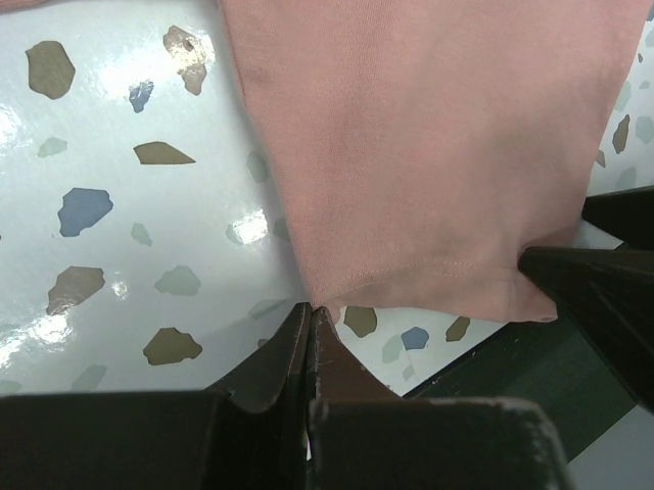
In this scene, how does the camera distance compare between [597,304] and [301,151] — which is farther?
[597,304]

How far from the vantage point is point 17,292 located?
0.410ft

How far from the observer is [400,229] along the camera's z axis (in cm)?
16.4

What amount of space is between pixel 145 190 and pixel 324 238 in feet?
0.211

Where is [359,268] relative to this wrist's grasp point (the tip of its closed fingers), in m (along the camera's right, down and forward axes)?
(0.018, -0.016, 0.010)

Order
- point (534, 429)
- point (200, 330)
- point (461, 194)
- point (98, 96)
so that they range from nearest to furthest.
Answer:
point (534, 429), point (98, 96), point (200, 330), point (461, 194)

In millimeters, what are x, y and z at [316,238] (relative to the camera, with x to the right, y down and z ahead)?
(-7, -4, 150)

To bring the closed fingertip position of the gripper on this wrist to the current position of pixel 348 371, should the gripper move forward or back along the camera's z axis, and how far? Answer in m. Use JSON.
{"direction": "back", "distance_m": 0.063}

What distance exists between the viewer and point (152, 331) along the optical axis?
143mm

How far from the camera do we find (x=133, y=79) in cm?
12.5

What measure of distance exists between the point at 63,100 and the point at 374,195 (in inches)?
4.23

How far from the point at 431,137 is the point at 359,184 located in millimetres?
38

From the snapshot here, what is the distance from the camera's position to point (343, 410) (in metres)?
0.033

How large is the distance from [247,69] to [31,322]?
10.9cm

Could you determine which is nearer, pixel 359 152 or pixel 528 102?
pixel 359 152

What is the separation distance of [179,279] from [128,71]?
7.0 centimetres

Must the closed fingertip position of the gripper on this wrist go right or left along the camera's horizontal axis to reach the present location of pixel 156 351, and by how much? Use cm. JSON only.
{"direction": "left", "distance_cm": 5.7}

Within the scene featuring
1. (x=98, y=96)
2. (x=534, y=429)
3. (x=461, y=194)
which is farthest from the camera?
(x=461, y=194)

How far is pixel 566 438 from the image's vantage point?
0.239 metres

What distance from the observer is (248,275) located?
0.153 meters

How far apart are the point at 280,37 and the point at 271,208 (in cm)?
5.9

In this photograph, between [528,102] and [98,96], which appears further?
[528,102]

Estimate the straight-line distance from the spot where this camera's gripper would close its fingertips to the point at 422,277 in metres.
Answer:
0.054

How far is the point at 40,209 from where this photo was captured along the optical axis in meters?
0.123

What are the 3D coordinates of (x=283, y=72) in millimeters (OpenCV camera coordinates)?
(-17, -61, 137)

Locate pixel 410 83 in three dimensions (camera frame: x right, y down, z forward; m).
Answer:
(0.030, -0.064, 0.153)

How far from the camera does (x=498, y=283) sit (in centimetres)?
19.1
